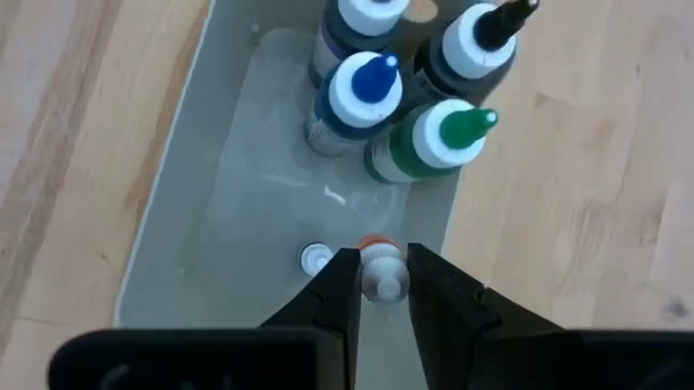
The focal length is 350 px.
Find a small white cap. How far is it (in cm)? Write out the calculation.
Pixel: (316, 257)
Edge pixels: (302, 269), (326, 245)
Size in pixels = sqrt((326 - 302)^2 + (269 - 245)^2) = 34 px
Actual size ≈ 1.8 cm
Distance from the camera = focal length * actual size / size in pixels = 350 * 1.8 / 34 = 18.5 cm
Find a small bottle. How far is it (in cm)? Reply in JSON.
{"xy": [380, 269], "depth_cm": 9.5}
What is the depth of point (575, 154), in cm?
27.0
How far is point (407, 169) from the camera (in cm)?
16.7
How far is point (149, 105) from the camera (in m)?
0.207
